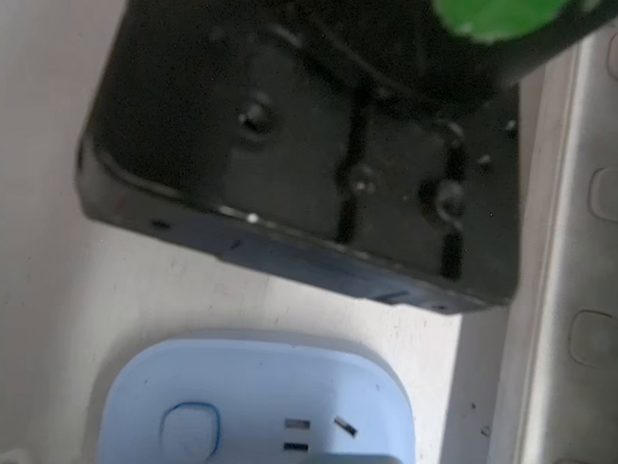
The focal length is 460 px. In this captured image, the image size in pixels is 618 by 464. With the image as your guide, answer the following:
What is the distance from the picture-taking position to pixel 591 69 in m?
0.138

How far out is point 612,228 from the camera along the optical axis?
13.3 cm

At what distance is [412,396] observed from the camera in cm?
16.5

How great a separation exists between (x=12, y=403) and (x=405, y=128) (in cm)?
18.4

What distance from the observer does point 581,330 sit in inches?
5.15

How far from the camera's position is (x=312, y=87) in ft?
0.212

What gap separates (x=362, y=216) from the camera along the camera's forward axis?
64 millimetres

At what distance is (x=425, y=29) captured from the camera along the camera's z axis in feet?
0.178

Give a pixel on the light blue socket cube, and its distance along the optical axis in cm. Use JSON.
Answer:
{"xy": [197, 413], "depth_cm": 14.2}

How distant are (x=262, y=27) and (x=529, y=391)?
4.84 inches

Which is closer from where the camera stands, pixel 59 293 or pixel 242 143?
pixel 242 143

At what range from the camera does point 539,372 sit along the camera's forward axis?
13.2 centimetres

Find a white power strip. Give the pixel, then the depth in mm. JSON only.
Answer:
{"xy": [571, 242], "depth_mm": 134}

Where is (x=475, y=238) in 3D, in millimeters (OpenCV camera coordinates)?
(27, 1, 71)

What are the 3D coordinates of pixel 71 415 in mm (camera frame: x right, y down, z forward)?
(-87, 64, 179)

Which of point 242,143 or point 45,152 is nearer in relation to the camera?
point 242,143

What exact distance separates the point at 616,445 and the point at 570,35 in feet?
0.408

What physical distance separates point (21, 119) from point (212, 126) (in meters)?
0.172

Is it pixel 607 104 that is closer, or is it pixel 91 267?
pixel 607 104
